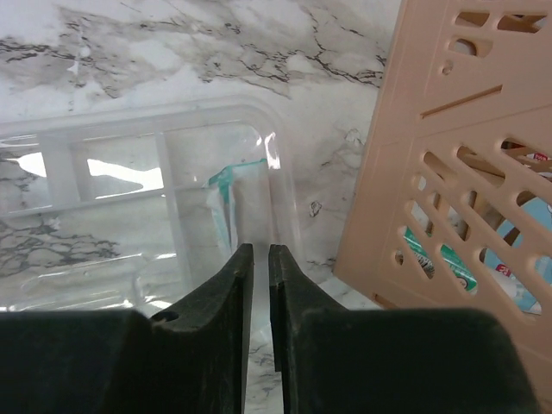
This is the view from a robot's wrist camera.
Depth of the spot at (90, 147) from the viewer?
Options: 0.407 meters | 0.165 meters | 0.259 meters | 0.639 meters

0.165 meters

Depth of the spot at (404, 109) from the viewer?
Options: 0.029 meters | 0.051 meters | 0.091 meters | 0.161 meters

0.161 meters

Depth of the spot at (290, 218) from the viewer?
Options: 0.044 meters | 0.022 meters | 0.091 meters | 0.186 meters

0.186 meters

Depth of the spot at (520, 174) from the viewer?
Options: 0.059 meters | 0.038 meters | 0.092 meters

0.092 meters

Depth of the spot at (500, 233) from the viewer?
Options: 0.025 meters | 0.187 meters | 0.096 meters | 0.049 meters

0.096 meters

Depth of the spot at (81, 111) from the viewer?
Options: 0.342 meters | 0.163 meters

0.163 meters

